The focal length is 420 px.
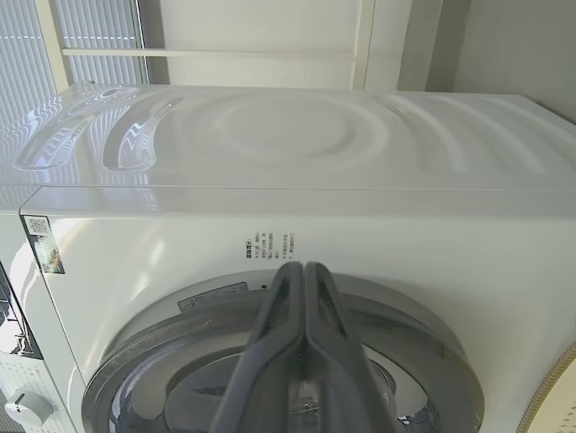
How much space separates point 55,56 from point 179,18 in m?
0.296

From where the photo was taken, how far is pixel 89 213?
0.354 m

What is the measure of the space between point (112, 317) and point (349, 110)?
1.310ft

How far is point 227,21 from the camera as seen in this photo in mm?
970

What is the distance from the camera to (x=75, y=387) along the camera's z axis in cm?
47.4

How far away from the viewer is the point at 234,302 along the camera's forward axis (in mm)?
361

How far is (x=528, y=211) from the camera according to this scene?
0.365m

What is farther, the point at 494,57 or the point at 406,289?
the point at 494,57

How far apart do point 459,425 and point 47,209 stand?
473 millimetres

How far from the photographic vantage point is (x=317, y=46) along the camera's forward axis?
3.291ft

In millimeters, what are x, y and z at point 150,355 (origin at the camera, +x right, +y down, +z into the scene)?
(-128, 128, 380)

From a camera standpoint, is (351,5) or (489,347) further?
(351,5)

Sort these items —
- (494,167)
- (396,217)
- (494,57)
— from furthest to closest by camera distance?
1. (494,57)
2. (494,167)
3. (396,217)

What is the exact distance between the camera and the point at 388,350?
1.270 ft

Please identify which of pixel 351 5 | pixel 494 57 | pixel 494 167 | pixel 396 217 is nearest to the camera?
pixel 396 217

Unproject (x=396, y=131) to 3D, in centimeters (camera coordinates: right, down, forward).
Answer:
(13.8, -10.7, 51.4)

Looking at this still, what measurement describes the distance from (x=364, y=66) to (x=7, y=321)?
0.895 m

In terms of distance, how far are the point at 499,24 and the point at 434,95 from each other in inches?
10.10

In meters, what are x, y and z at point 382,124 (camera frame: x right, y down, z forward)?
(0.124, -0.121, 0.533)

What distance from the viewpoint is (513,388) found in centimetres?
49.4

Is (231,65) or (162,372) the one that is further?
(231,65)

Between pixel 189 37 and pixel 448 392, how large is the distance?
0.936 meters

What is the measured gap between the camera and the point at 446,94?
0.652 m
